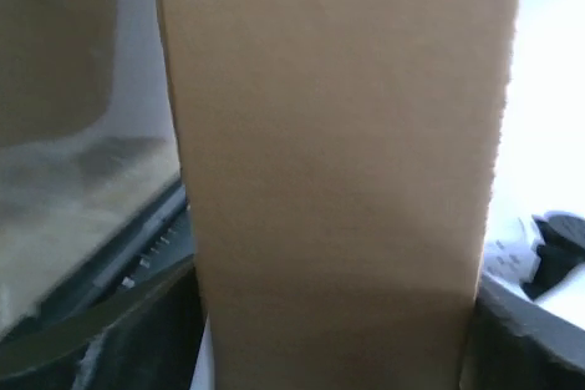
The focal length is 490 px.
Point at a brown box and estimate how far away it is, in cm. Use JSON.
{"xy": [340, 11], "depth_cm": 8.4}
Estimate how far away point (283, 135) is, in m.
0.094
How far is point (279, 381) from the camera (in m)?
0.124
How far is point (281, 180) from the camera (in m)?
0.098
